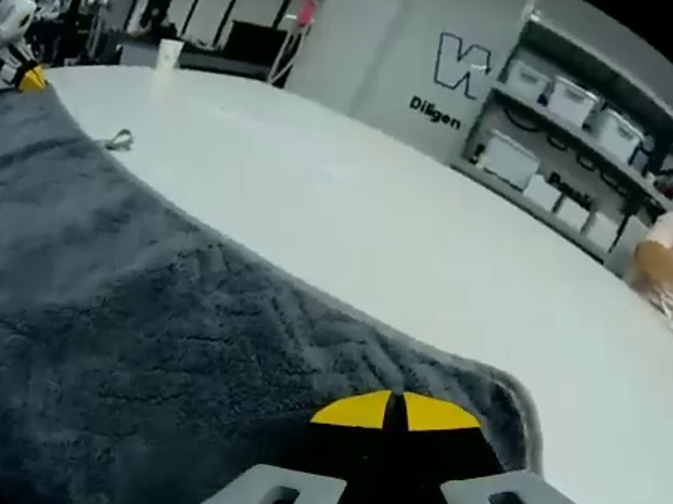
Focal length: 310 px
From the camera, how far is the spot at pixel 426,79 (metres)? -> About 2.3 m
Any idea how far the spot at pixel 243,140 is from the spot at pixel 501,30 (metres)? -> About 2.7 m
Check if the spot at pixel 316,422 is closer to camera than the spot at pixel 448,43. Answer yes or no. -> Yes
The spot at pixel 243,140 is it farther from camera than the spot at pixel 548,137? Answer yes or no. -> No
The spot at pixel 489,28 is how far from the camera (metres)? -> About 1.9 m
Measure how far the spot at pixel 489,28 and the spot at pixel 448,43 are from each other. Use metres. -> About 0.4 m
Taking depth into account, what's the distance between the spot at pixel 426,79 and the spot at pixel 316,422 (metres)? -> About 2.8 m
